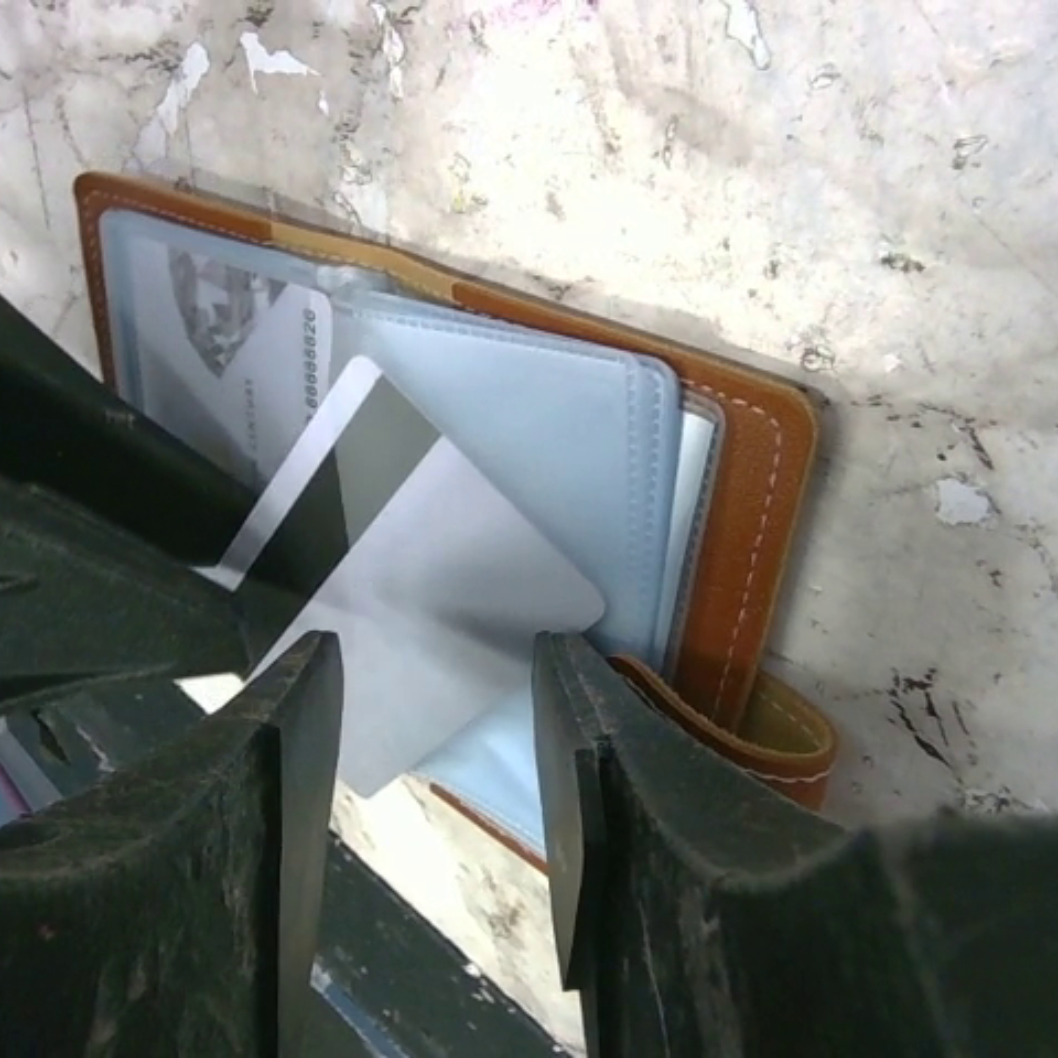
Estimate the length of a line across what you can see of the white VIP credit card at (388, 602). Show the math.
Real size: about 5.6 cm
Opposite edges: (270, 483), (492, 707)
Apparent size = sqrt((492 - 270)^2 + (707 - 483)^2) = 315 px
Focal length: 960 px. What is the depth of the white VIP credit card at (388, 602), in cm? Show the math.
Distance from the camera = focal length * real size / apparent size = 960 * 5.6 / 315 = 17.1 cm
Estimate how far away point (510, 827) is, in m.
0.177
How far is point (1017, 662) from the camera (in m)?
0.109
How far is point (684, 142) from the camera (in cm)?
11.5
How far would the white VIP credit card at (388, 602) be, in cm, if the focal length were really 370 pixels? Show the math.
Distance from the camera = focal length * real size / apparent size = 370 * 5.6 / 315 = 6.6 cm
